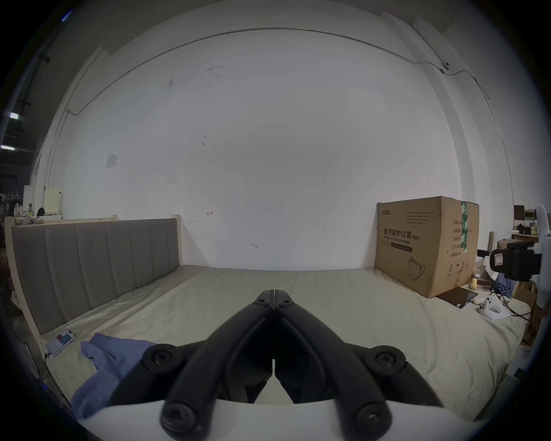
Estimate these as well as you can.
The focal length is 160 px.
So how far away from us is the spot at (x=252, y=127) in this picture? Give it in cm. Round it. Somewhere near 109 centimetres.
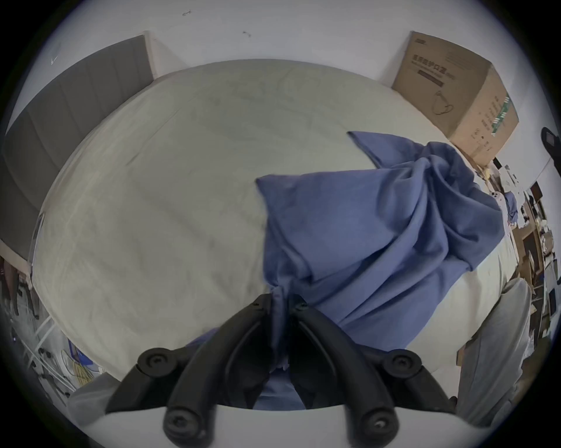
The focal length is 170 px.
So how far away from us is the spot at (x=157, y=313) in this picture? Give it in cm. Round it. Somewhere near 10 centimetres.
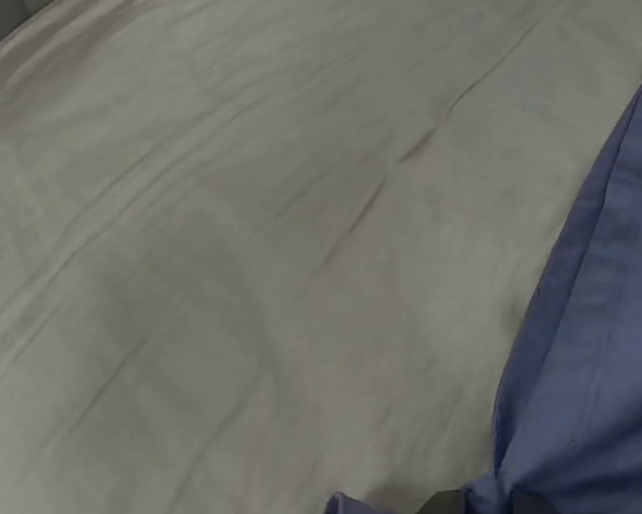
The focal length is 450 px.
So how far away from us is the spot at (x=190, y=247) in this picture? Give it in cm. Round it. Somewhere near 19 centimetres.
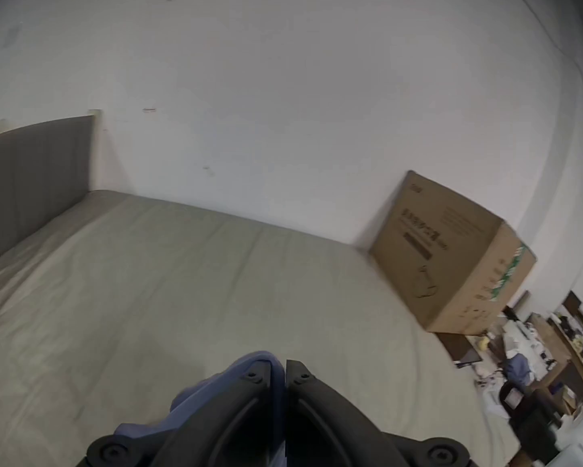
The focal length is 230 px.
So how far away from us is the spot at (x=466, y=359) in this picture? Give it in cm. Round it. Somewhere near 63 centimetres.
